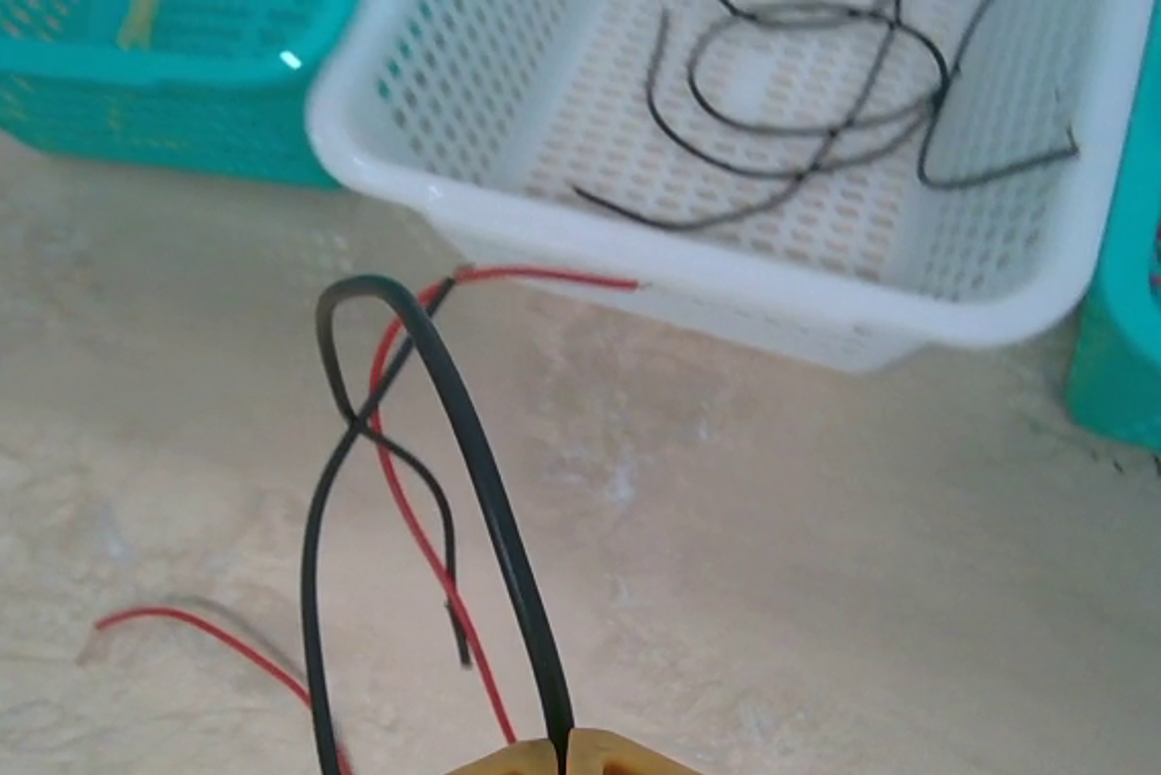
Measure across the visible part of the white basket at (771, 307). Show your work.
Actual span ≈ 24.5 cm
Edges: (344, 185), (1112, 185)
Span in the image = 1112 − 344 = 768 px
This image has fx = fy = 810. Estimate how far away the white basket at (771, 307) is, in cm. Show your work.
Distance from the camera = focal length × actual span / span in the image = 810 × 24.5 / 768 = 25.8 cm
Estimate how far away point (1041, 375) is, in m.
0.338
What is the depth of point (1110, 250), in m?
0.238
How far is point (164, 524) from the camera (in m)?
0.351
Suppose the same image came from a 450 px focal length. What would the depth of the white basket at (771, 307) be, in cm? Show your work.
Distance from the camera = focal length × actual span / span in the image = 450 × 24.5 / 768 = 14.4 cm
